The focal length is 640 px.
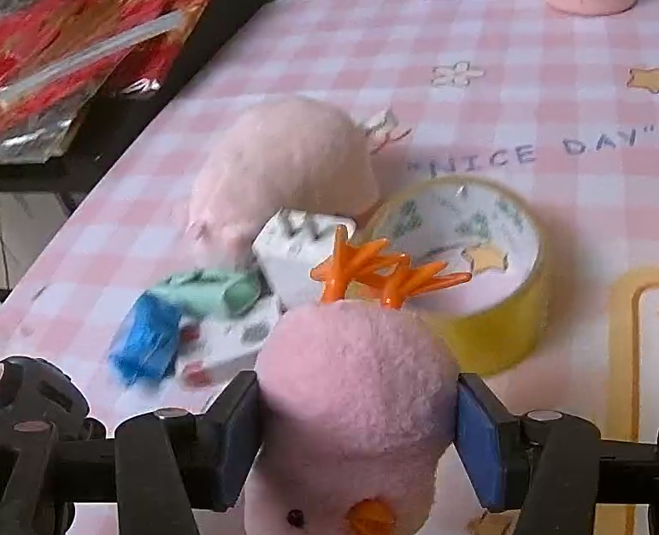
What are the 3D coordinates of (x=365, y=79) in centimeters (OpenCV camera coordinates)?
(2.7, -14.4, 47.5)

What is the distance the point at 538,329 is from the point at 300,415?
17.2 centimetres

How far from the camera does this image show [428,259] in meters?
0.325

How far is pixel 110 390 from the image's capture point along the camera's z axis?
31.6 cm

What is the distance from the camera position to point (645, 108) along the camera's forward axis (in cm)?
37.2

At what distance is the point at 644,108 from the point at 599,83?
0.143ft

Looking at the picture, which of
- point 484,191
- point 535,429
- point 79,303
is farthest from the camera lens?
point 79,303

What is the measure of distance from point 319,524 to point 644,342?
0.638 feet

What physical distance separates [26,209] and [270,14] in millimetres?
878

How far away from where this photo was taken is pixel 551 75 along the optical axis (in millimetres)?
423

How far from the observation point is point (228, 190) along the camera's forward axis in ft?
1.008

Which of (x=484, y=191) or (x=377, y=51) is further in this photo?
(x=377, y=51)

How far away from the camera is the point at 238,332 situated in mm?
302

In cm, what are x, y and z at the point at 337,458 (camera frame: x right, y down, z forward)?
(0.1, 3.8, 12.4)

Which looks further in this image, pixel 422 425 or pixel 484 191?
pixel 484 191

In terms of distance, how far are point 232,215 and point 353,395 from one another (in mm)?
195

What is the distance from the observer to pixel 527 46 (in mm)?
458

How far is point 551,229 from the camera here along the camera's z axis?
12.59 inches

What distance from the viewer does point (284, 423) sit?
127mm

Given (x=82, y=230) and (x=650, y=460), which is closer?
(x=650, y=460)

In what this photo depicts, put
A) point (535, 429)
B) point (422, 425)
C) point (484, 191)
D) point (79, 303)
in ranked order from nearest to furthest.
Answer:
point (535, 429) < point (422, 425) < point (484, 191) < point (79, 303)

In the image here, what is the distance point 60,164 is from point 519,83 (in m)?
0.372

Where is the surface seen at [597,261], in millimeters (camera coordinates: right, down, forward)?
(132, -2, 297)
